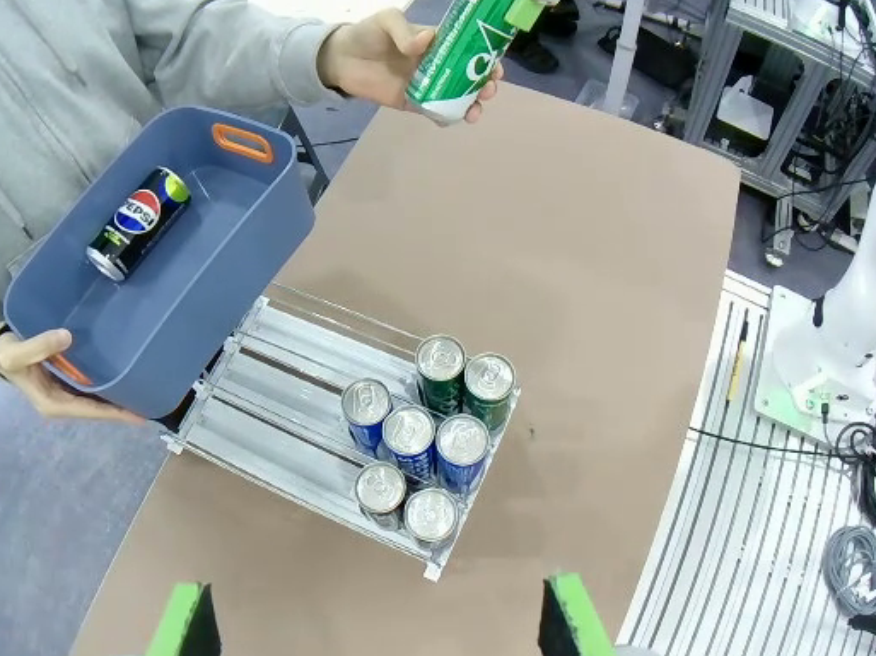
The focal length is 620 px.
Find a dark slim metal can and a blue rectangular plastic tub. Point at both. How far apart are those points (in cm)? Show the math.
Dark slim metal can: pixel (489, 373), depth: about 60.8 cm
Blue rectangular plastic tub: pixel (227, 248), depth: about 48.9 cm
Difference in the image plane: about 25.5 cm
Depth difference = 60.8 - 48.9 = 11.9 cm
Distance = sqrt(difference in the image plane^2 + depth difference^2) = sqrt(25.5^2 + 11.9^2) = 28.1 cm
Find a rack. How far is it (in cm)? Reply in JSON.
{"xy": [265, 419], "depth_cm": 76.5}
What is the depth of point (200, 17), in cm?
58.1
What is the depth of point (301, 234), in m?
0.57
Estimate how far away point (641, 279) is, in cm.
78.9
